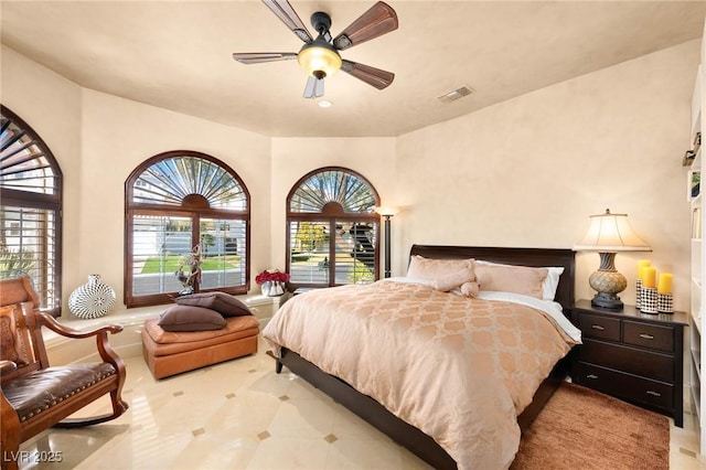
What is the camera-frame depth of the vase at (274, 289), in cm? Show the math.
Opposite edges: (260, 288), (283, 288)
Actual span across the line of sight ~ 35.6 cm
Span in the image = 283 - 260 = 23 px
Focal length ~ 310 px
Depth = focal length * actual span / span in the image = 310 * 35.6 / 23 = 479.8 cm
